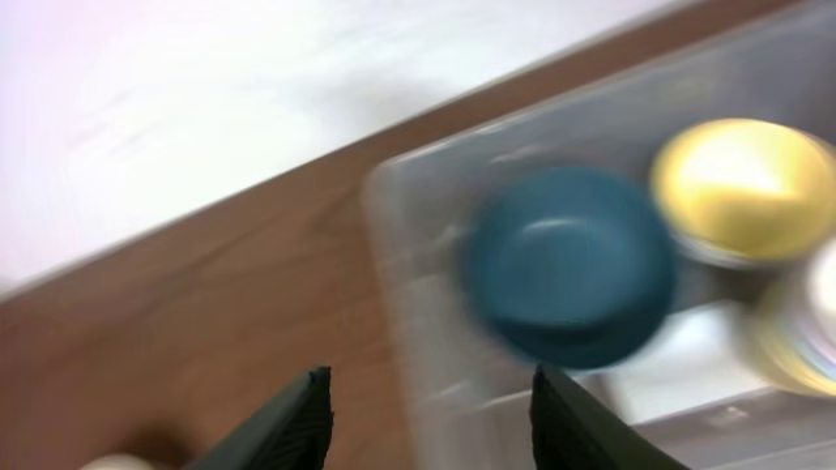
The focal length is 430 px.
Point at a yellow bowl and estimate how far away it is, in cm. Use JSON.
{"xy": [745, 183], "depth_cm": 35.3}
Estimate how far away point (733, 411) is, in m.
0.32
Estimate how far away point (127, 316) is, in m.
0.55
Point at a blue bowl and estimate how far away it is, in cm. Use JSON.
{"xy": [572, 265], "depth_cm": 35.7}
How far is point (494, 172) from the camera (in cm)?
47.1
